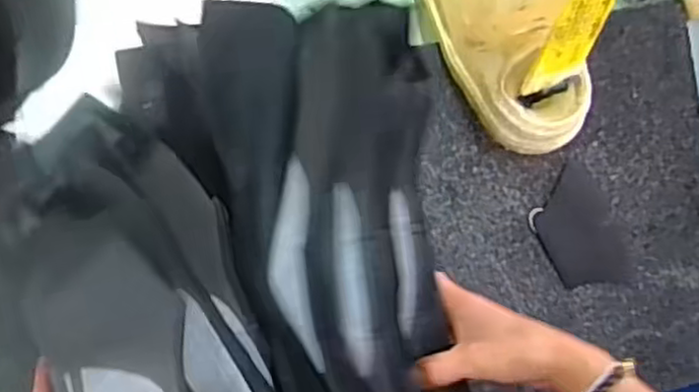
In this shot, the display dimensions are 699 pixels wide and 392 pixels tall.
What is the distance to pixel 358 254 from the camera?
1.381 ft

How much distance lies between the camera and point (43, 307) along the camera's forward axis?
401 mm

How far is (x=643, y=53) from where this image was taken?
639 millimetres

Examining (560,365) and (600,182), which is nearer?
(560,365)

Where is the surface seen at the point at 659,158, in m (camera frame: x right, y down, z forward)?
(0.273, -0.031, 0.639)

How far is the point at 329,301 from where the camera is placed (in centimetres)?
42.3

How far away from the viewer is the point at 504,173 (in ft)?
1.989

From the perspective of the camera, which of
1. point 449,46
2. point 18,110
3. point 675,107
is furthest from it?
point 675,107

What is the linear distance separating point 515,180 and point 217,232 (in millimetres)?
284

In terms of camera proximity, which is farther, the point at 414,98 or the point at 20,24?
the point at 20,24

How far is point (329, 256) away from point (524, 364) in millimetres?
158

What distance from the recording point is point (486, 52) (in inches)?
21.93

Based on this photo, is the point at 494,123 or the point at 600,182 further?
the point at 600,182

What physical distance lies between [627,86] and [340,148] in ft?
1.093

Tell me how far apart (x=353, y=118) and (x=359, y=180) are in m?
0.036

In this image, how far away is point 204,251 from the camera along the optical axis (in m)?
0.434

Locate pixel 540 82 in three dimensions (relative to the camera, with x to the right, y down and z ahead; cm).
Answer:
(14.4, -8.4, 55.0)

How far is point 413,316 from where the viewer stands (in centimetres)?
46.0

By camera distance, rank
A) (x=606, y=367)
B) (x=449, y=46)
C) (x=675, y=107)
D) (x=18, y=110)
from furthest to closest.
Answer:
(x=675, y=107) → (x=449, y=46) → (x=18, y=110) → (x=606, y=367)

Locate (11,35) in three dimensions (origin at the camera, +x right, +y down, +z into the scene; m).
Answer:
(-0.259, -0.121, 0.542)

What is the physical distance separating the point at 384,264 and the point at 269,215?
3.02 inches

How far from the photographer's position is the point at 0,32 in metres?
0.540

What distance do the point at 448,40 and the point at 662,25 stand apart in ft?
0.668
